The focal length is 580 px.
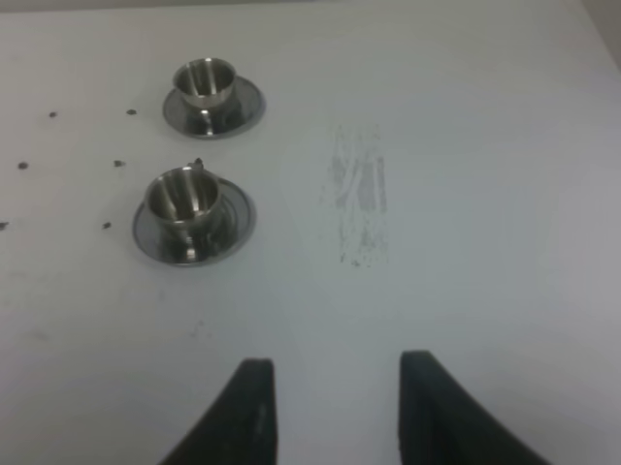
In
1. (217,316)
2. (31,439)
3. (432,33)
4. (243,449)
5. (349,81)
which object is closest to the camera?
(243,449)

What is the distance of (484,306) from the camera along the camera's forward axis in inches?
16.40

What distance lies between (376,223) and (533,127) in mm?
186

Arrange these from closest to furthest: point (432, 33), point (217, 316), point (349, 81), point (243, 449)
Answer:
point (243, 449), point (217, 316), point (349, 81), point (432, 33)

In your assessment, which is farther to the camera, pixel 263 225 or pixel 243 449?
pixel 263 225

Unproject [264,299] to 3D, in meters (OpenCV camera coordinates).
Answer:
(-0.032, 0.046, 0.426)

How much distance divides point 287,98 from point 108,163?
0.181 meters

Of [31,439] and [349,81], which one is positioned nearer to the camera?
[31,439]

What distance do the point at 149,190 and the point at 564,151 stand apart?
353mm

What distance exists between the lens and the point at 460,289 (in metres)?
0.427

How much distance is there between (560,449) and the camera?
35.2 cm

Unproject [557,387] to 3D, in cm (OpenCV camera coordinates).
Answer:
(15.9, 9.7, 37.6)

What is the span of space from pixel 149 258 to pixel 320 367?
0.162 meters

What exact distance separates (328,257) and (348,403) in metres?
0.119

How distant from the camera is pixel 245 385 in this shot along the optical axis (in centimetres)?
10.3

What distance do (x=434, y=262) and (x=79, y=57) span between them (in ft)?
1.455

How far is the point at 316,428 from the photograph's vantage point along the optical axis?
1.195 feet

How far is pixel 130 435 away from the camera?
1.199ft

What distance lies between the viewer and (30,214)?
1.600 feet

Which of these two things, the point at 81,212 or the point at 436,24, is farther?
the point at 436,24

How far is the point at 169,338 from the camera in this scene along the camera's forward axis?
0.408m

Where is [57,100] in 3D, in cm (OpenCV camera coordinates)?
(-24.9, -13.5, 58.6)

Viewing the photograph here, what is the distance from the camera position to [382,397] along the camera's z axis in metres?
0.376
